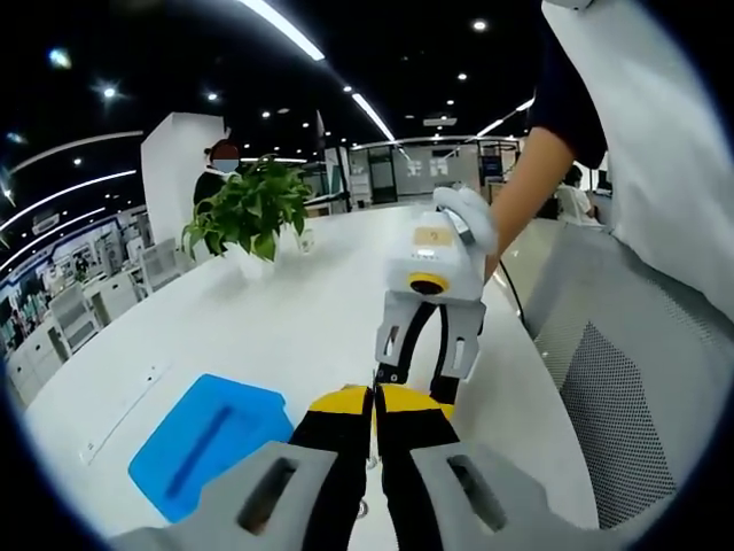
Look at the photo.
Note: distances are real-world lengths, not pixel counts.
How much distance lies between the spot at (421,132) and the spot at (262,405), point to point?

~240.1 inches

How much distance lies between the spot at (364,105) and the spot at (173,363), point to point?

~189.8 inches

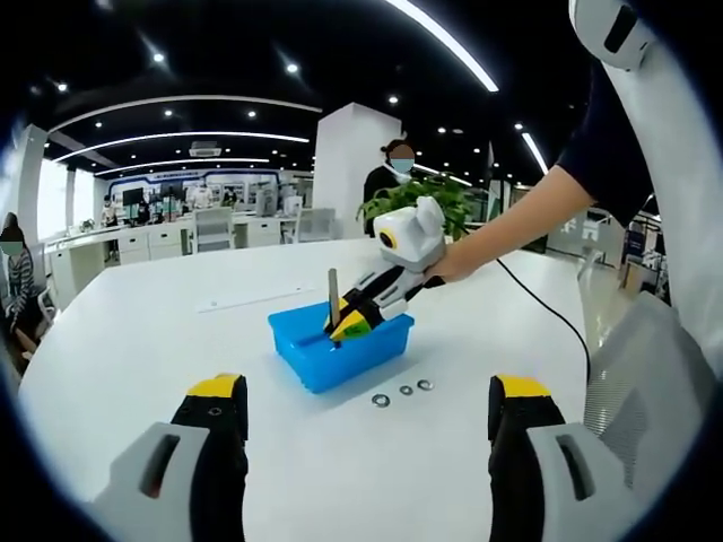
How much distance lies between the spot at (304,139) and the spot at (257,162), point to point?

~59.8 inches

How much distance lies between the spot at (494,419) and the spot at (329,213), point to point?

~110.8 inches

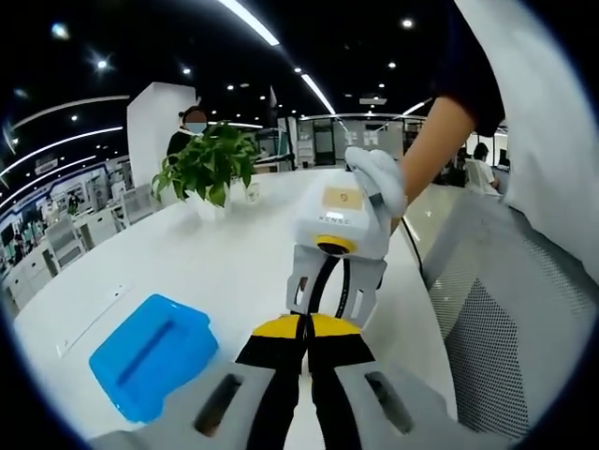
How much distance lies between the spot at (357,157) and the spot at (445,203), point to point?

~161.9 inches

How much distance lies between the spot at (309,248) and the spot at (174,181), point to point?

~23.0 inches

